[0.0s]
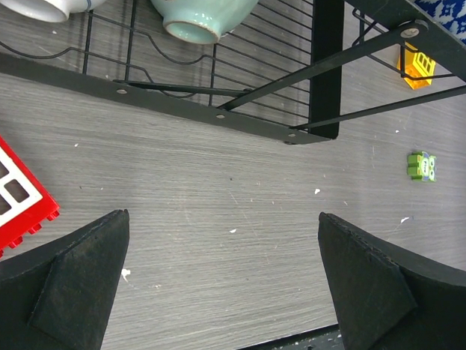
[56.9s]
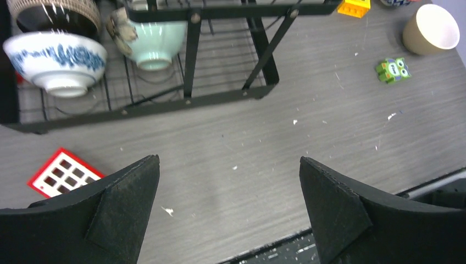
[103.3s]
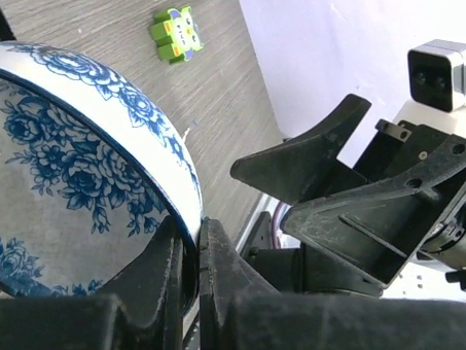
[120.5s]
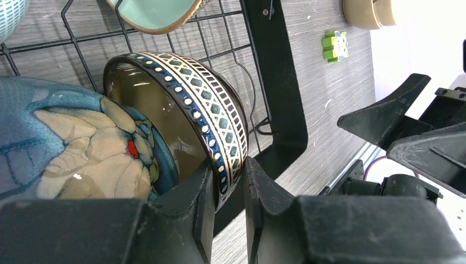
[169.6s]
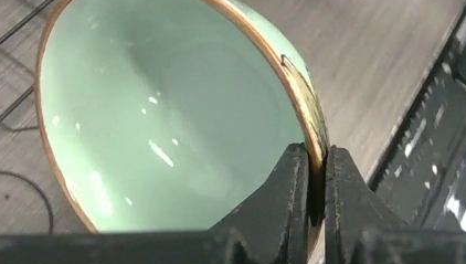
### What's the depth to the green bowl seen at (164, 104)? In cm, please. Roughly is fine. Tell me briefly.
21cm from the camera.

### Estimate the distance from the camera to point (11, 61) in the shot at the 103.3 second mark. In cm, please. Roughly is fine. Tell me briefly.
Close to 10cm.

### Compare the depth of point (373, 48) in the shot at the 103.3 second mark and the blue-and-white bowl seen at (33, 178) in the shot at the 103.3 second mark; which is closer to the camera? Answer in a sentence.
The blue-and-white bowl seen at (33, 178) in the shot at the 103.3 second mark sits closer.

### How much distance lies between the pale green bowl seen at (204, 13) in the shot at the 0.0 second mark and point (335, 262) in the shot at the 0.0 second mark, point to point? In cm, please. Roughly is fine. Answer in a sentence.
They're about 23cm apart.

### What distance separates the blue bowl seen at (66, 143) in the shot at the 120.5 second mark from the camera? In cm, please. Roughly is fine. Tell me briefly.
Close to 10cm.

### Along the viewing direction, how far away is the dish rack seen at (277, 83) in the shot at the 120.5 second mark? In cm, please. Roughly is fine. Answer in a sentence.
Its depth is about 27cm.

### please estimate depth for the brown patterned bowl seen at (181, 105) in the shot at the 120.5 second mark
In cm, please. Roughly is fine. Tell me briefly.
Roughly 11cm from the viewpoint.

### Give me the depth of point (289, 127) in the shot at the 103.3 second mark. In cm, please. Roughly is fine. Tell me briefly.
Estimated at 77cm.

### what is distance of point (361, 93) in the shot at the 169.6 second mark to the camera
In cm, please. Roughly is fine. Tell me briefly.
40cm from the camera.

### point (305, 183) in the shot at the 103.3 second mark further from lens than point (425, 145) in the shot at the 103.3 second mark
yep

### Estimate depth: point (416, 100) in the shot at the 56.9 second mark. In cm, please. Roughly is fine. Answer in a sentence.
I'd estimate 54cm.

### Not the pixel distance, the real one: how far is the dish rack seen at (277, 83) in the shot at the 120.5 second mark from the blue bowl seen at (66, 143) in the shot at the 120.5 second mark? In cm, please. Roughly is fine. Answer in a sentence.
I'd say 21cm.

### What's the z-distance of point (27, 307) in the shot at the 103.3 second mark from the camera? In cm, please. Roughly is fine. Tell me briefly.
Approximately 3cm.

